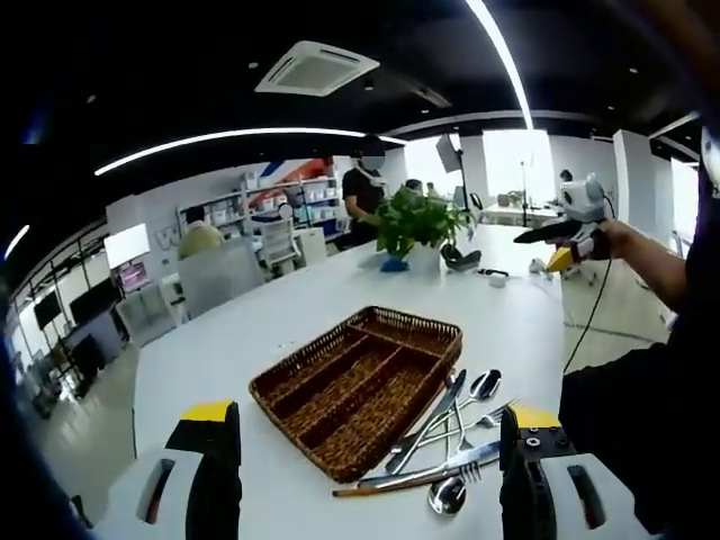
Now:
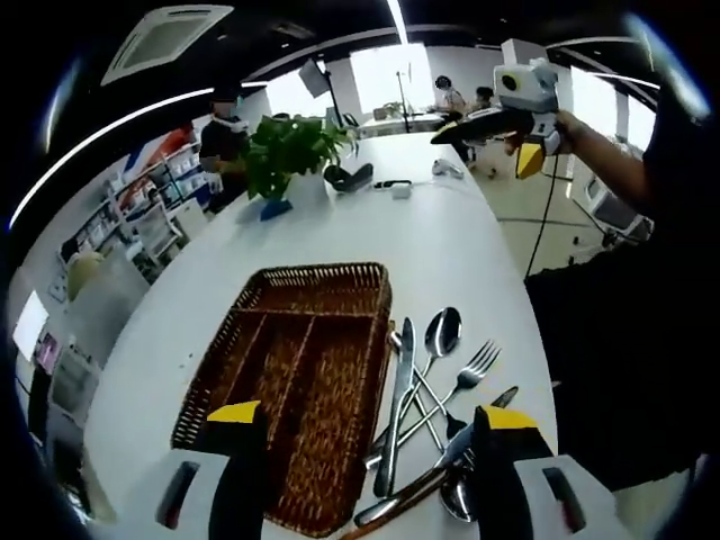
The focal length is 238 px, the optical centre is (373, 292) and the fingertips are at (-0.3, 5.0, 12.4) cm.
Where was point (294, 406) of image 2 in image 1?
[362, 396]
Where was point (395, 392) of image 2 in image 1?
[434, 411]
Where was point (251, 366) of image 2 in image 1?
[342, 362]
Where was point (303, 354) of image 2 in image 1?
[383, 367]
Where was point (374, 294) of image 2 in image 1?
[447, 344]
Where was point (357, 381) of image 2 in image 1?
[411, 395]
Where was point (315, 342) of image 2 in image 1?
[396, 364]
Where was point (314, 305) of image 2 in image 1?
[404, 339]
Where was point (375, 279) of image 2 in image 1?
[452, 337]
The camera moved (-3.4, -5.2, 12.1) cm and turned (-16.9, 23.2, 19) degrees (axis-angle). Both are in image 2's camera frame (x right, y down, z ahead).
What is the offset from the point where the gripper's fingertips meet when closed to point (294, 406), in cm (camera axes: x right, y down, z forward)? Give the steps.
In image 1: (362, 396)
Lens distortion: too large to triangulate
Estimated depth ≈ 23.7 cm
Right of the camera ≈ -9.0 cm
Down from the camera ≈ 13.0 cm
From the fingertips = (right, down, depth) - fingertips = (-9.0, 13.0, 23.7) - (-0.3, 5.0, 12.4) = (-8.7, 8.0, 11.3) cm
Between the fingers? no
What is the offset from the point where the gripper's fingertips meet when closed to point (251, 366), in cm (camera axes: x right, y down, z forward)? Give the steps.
In image 1: (342, 362)
Lens distortion: too large to triangulate
Estimated depth ≈ 28.2 cm
Right of the camera ≈ -16.6 cm
Down from the camera ≈ 10.1 cm
From the fingertips = (right, down, depth) - fingertips = (-16.6, 10.1, 28.2) - (-0.3, 5.0, 12.4) = (-16.3, 5.1, 15.8) cm
Between the fingers? no
